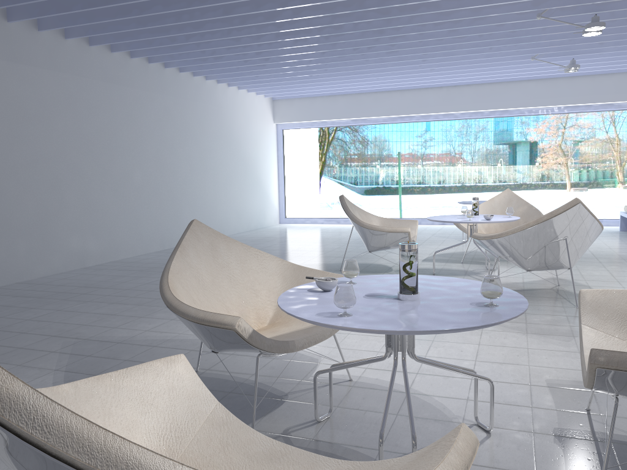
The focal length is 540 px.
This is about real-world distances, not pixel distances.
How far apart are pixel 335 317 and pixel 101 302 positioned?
3225 millimetres

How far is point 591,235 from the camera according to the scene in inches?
154

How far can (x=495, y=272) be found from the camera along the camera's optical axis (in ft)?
16.8

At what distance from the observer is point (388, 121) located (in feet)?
33.0

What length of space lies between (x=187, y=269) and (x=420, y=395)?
1150 millimetres

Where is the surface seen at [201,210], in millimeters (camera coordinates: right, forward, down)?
(-1707, 8295, -379)

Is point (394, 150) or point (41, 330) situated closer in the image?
point (41, 330)

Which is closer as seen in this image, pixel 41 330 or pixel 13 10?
pixel 41 330

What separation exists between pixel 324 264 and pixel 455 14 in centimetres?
284

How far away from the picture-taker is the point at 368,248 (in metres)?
5.16

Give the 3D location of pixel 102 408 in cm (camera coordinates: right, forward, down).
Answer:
(-49, 125, 40)

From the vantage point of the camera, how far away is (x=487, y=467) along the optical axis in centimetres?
175

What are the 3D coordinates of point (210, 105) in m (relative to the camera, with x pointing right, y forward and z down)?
(-1.61, 8.50, -2.03)

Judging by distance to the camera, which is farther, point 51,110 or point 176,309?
point 51,110

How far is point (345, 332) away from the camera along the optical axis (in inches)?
130

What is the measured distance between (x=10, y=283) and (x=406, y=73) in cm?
610

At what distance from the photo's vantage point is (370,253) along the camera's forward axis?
21.5 ft

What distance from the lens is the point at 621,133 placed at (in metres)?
10.2

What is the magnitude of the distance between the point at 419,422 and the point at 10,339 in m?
2.57

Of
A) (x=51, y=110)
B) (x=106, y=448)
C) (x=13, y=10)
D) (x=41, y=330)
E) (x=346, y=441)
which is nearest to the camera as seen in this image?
(x=106, y=448)

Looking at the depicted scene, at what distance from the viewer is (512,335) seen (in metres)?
3.16

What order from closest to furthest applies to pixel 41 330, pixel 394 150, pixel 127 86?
pixel 41 330 < pixel 127 86 < pixel 394 150

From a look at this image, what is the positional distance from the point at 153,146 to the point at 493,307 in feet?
20.6
